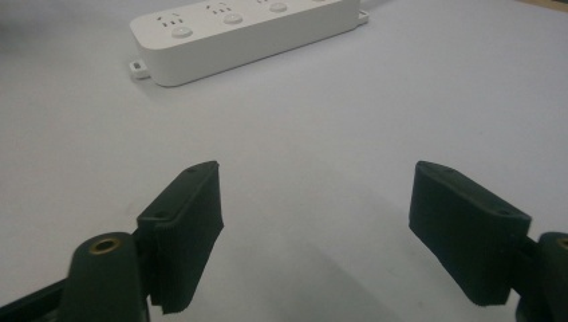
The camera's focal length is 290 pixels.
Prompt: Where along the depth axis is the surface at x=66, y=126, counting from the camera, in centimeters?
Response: About 19.4 centimeters.

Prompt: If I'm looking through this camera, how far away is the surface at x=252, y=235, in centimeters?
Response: About 14.0 centimeters.

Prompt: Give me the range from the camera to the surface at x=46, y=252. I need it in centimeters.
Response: About 13.4 centimeters.

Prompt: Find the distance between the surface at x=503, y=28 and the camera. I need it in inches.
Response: About 11.2 inches.

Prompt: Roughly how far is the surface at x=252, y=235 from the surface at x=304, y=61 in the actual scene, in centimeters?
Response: About 16.6 centimeters.

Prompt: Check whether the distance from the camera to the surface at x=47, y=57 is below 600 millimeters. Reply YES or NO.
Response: YES.

